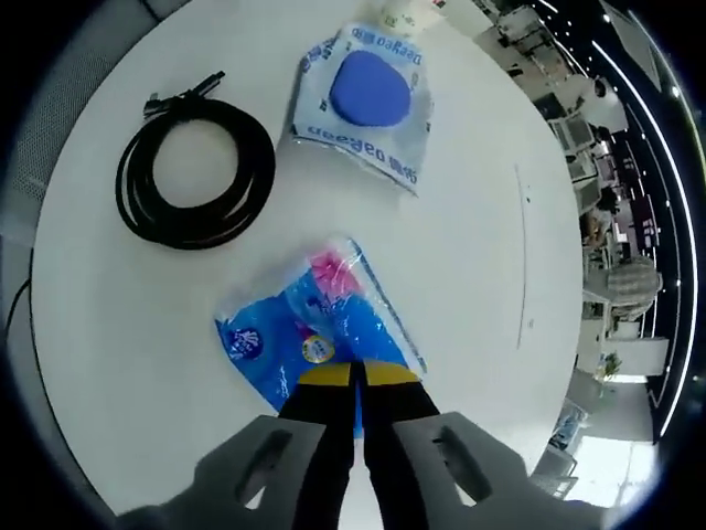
> i need the depth for pixel (227,134)
Give it in millimetres.
125
> Relative to the camera, is pixel (386,62) farther off than pixel (221,361)? (Y/N)
Y
> how far away is pixel (329,248) from the camera in this shot
Give it in millimetres.
151
> Give the depth of pixel (439,295) relative to the camera. Give it in millimetres.
190
> Work out whether pixel (506,178) or pixel (239,353) is the more distant one.
pixel (506,178)
